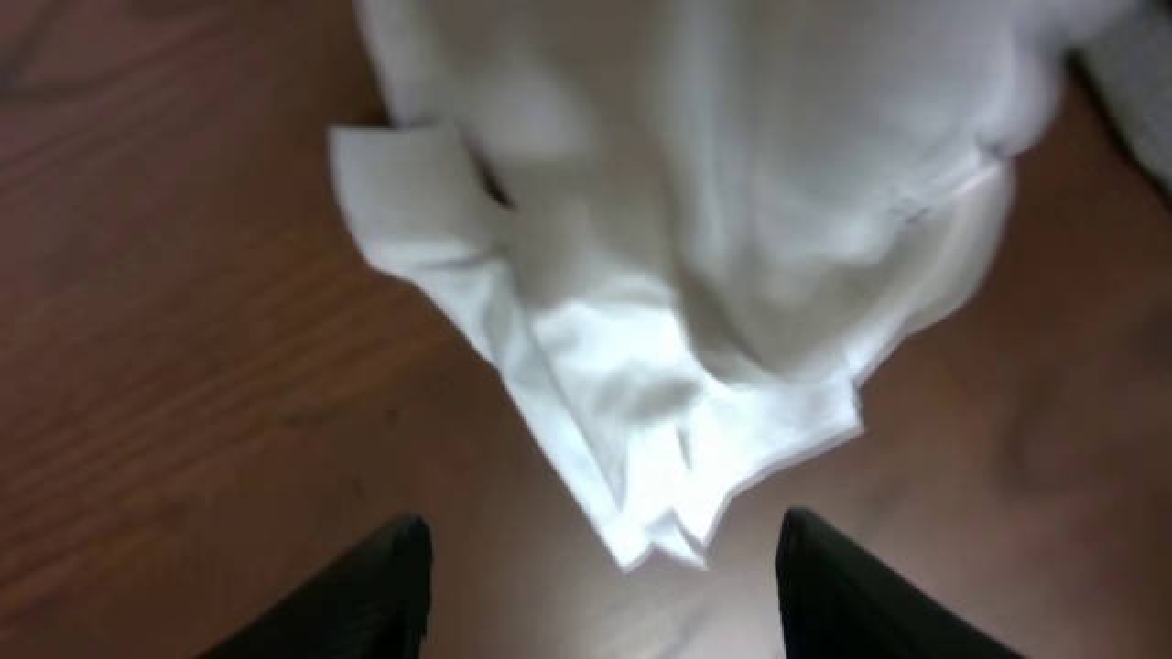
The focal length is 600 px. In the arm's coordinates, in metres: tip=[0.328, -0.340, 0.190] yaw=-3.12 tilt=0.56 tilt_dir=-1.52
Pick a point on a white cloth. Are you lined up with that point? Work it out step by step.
White cloth: pixel (746, 149)
Spot straight below the gripper: (597, 441)
Error right in the picture ~ 0.069 m
Error up in the picture ~ 0.139 m
Picture right, in the arm's axes = (cos(yaw), sin(yaw)) = (cos(-3.12), sin(-3.12)) = (-1.000, -0.022)
Picture up, in the arm's axes = (-sin(yaw), cos(yaw)) = (0.022, -1.000)
Move = error right * picture right + error up * picture up = 0.069 * (-1.000, -0.022) + 0.139 * (0.022, -1.000) = (-0.066, -0.141) m
Target = tip + move = (0.328, -0.340) + (-0.066, -0.141) = (0.262, -0.481) m
Distance to move = sqrt((-0.066)**2 + (-0.141)**2) = 0.156 m
Lined up (within 0.02 m)? 0.156 >= 0.02, so no
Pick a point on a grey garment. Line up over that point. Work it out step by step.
Grey garment: pixel (1128, 48)
Spot straight below the gripper: (597, 441)
Error right in the picture ~ 0.238 m
Error up in the picture ~ 0.179 m
Picture right, in the arm's axes = (cos(yaw), sin(yaw)) = (cos(-3.12), sin(-3.12)) = (-1.000, -0.022)
Picture up, in the arm's axes = (-sin(yaw), cos(yaw)) = (0.022, -1.000)
Move = error right * picture right + error up * picture up = 0.238 * (-1.000, -0.022) + 0.179 * (0.022, -1.000) = (-0.234, -0.184) m
Target = tip + move = (0.328, -0.340) + (-0.234, -0.184) = (0.094, -0.524) m
Distance to move = sqrt((-0.234)**2 + (-0.184)**2) = 0.298 m
Lined up before moving (within 0.02 m)? 0.298 >= 0.02, so no
